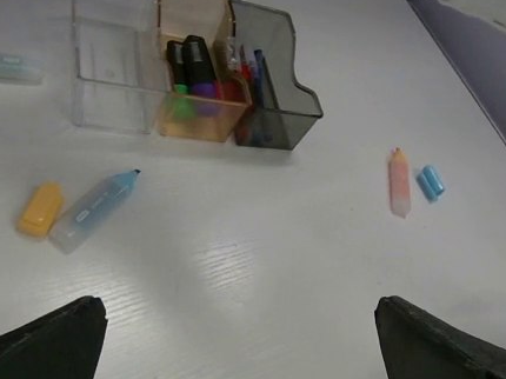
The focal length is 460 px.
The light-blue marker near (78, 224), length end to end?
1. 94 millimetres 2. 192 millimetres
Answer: 1
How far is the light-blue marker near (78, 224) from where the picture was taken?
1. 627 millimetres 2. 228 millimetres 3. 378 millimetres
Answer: 3
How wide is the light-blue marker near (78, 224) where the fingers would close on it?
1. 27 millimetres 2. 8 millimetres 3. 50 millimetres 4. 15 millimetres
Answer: 1
